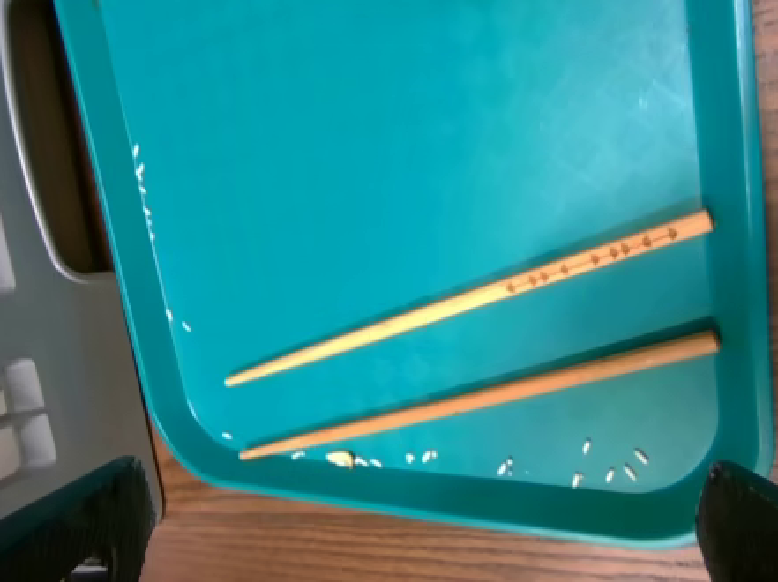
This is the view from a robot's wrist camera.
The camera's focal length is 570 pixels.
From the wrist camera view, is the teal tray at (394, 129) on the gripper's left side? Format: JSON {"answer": true}
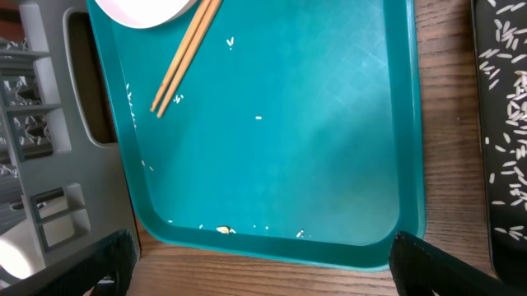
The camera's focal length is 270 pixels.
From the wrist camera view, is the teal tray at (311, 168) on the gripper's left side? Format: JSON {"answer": false}
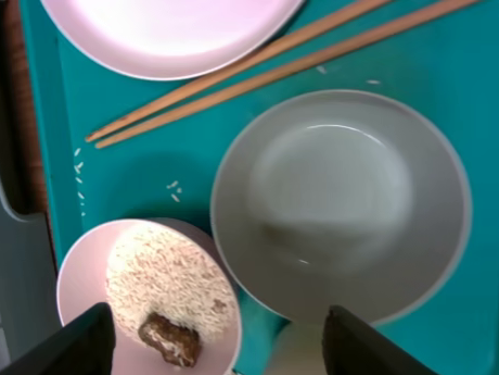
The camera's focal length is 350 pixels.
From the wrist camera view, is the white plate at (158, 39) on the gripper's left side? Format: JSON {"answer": true}
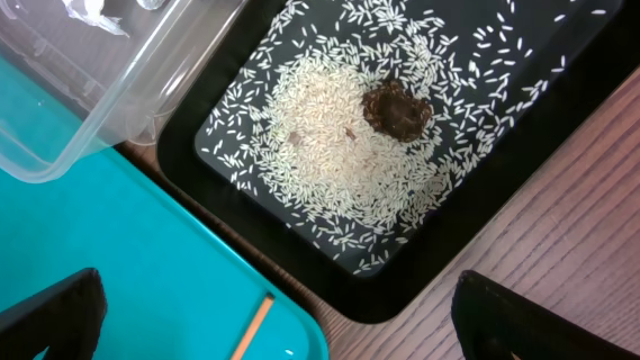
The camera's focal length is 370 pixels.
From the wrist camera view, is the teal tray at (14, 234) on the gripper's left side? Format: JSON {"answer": true}
